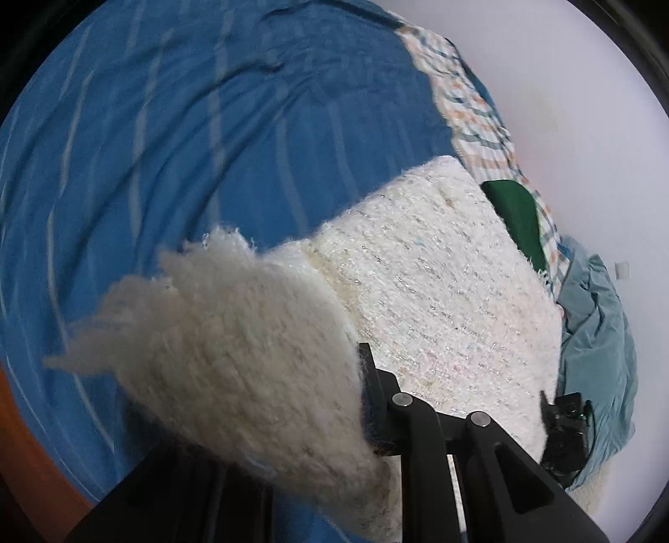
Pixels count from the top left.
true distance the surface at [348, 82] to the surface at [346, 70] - 31 mm
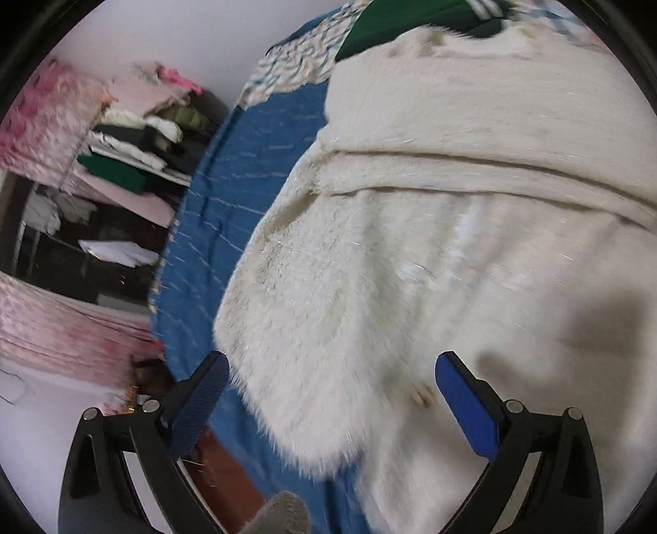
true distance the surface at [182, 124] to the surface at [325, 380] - 1714 mm
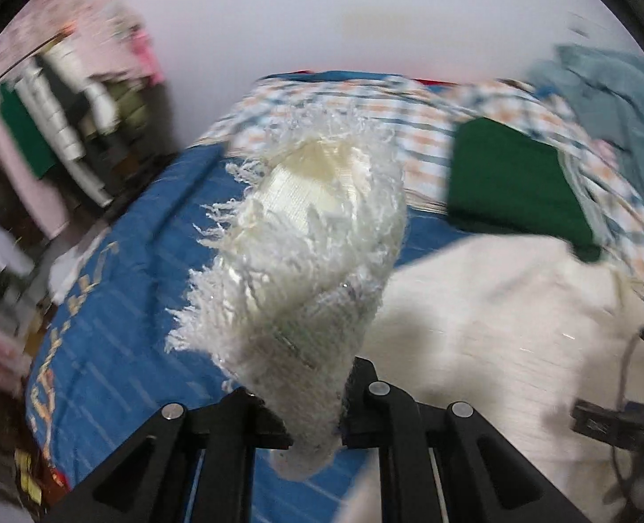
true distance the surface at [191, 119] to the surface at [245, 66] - 542 mm
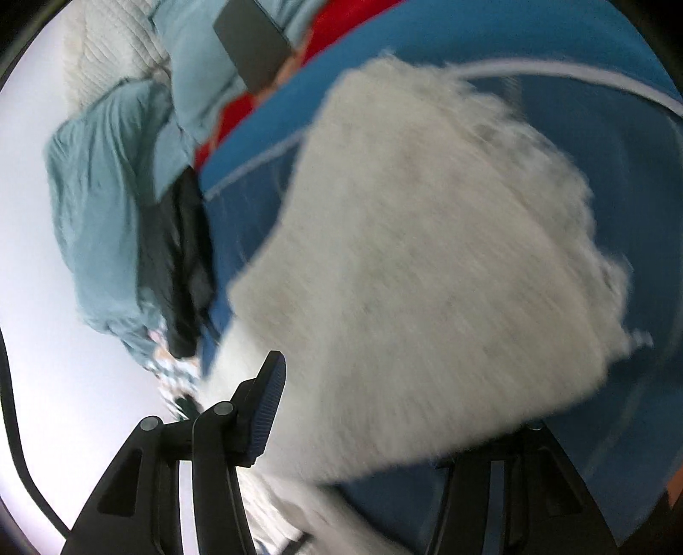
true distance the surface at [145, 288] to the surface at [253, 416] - 548 mm
